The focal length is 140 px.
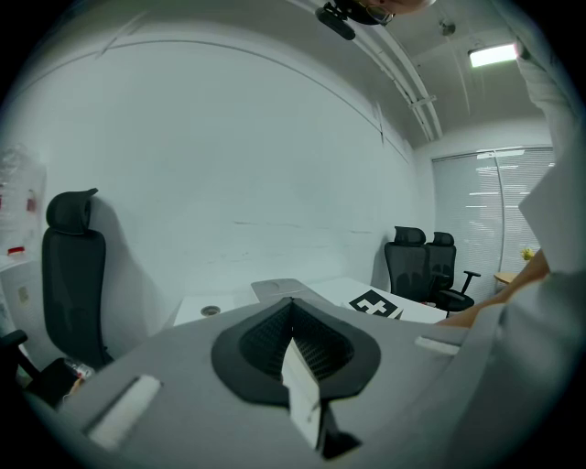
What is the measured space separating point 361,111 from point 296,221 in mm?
1311

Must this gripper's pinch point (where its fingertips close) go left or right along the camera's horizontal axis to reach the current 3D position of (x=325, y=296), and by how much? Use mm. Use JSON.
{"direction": "right", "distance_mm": 141}

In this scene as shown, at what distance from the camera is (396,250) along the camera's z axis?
3.413 feet

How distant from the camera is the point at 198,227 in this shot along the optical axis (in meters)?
0.479

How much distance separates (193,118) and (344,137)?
3.109ft

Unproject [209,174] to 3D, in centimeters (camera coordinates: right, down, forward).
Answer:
(-34.0, -23.3, 48.6)

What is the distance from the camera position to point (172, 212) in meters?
0.426

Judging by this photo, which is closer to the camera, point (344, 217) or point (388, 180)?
point (344, 217)

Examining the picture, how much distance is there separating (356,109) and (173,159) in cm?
145.9

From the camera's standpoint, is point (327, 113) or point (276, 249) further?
point (327, 113)

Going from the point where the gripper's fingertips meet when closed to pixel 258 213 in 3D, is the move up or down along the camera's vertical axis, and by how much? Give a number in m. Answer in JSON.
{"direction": "up", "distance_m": 0.133}

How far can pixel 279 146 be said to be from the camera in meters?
0.629

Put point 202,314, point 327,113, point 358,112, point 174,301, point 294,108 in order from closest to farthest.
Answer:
point 202,314 < point 174,301 < point 294,108 < point 327,113 < point 358,112

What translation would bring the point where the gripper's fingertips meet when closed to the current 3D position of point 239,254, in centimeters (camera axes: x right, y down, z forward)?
(-23.8, 4.2, 45.4)

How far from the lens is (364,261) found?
1.033m

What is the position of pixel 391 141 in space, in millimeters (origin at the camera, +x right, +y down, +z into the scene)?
(1223, -1129, 1324)

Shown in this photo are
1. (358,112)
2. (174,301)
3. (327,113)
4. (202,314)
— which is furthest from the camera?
(358,112)

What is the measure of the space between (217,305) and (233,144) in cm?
66.3

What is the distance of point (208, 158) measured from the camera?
1.566ft

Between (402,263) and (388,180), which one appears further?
(388,180)

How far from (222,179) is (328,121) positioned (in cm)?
80.4

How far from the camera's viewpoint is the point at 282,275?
667mm

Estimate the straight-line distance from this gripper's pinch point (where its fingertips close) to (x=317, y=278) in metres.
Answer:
0.717

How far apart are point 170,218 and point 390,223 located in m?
1.699

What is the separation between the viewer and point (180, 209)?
441mm

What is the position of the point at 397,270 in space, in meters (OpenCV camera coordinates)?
(0.896, 0.333, 0.996)

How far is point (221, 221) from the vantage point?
1.714 feet
